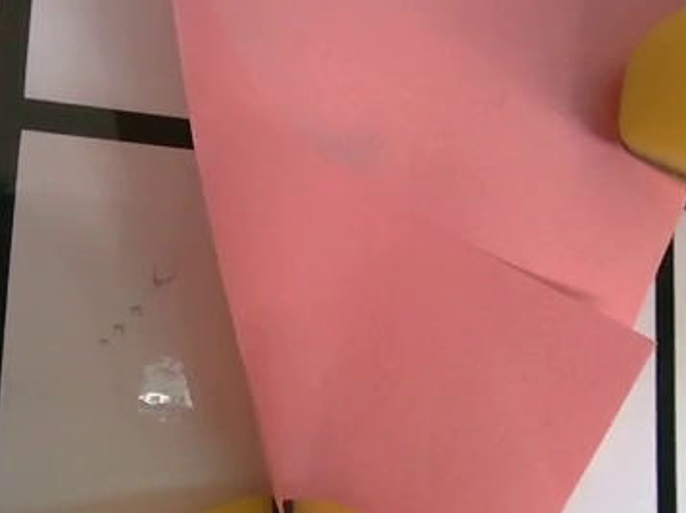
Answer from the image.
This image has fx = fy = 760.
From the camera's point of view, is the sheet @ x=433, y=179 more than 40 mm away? Yes
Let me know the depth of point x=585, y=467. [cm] 11.3 cm
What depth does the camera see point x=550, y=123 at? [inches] 4.3 in
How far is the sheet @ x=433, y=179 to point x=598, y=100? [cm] 2.9 cm
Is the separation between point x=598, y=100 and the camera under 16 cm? Yes
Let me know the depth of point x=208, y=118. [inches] 3.8 in
